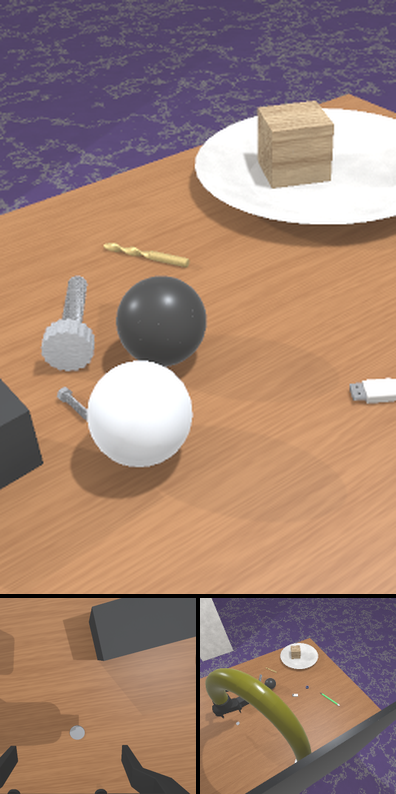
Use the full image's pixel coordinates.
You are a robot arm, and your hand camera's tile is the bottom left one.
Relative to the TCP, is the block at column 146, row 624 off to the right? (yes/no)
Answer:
Yes.
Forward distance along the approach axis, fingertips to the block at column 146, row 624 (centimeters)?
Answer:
2 cm.
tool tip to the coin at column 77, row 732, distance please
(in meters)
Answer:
0.07 m.
